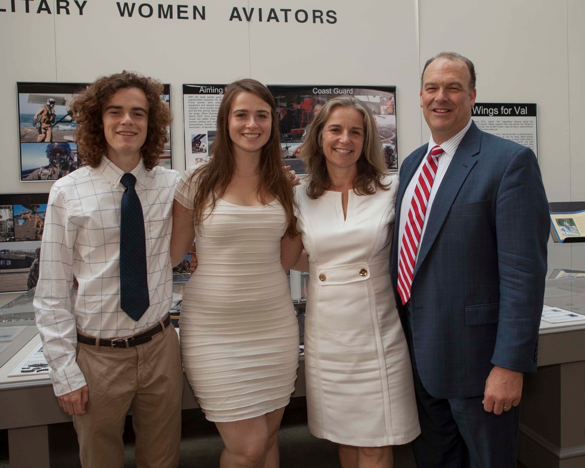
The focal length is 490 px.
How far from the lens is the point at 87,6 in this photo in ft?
9.78

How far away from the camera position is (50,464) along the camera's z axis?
1.78 metres

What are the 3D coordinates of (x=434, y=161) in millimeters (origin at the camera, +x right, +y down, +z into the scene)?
(508, -258, 1737)

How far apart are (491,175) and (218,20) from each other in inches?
90.6

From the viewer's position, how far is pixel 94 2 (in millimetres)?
2990

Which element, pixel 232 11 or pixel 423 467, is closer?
pixel 423 467

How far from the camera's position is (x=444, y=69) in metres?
1.68

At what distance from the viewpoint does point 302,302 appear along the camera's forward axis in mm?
2430

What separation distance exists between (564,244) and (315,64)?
8.06 feet

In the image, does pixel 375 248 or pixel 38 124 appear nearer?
pixel 375 248

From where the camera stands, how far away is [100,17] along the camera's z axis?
3.00m

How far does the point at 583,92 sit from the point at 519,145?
9.28ft

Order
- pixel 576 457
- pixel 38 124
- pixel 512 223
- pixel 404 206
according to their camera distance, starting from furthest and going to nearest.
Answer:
pixel 38 124 > pixel 576 457 > pixel 404 206 > pixel 512 223

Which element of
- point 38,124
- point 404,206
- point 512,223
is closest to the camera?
point 512,223

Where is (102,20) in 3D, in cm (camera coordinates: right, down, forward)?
(-117, -132, 301)

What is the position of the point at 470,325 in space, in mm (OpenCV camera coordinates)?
(578, 297, 1580)

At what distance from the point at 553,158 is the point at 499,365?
2.83 meters

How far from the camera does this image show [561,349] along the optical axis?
7.16ft

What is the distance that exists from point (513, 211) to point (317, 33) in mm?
2301

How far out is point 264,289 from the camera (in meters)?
1.78

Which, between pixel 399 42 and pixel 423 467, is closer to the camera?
pixel 423 467

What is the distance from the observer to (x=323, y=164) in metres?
2.04

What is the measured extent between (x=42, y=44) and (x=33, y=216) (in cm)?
105
